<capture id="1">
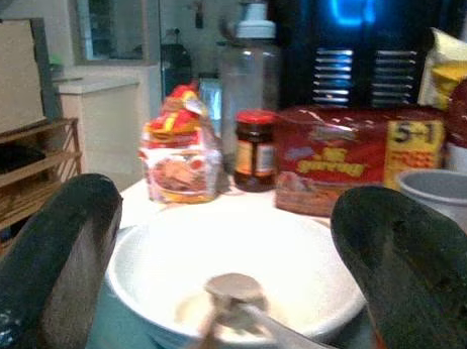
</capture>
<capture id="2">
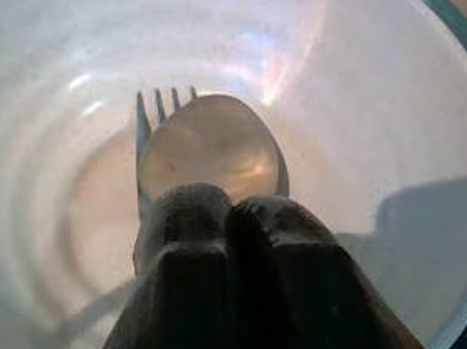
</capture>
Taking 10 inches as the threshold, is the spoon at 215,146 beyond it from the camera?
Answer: No
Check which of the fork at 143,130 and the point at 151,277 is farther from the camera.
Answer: The fork at 143,130
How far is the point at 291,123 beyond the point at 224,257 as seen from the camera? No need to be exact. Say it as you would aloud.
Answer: Five inches
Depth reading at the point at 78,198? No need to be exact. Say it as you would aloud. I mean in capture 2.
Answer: Eight inches
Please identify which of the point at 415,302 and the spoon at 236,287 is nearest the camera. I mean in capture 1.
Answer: The point at 415,302
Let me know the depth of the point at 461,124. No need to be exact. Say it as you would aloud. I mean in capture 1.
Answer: Seventeen inches
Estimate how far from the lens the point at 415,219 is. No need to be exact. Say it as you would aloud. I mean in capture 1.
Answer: Three inches
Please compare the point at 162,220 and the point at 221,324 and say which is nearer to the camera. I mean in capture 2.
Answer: The point at 221,324
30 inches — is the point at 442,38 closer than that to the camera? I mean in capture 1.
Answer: Yes
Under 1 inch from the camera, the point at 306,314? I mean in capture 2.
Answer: No
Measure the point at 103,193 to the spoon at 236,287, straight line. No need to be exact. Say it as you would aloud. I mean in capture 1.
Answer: Nine inches
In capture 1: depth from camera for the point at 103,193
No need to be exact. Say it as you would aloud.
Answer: Four inches
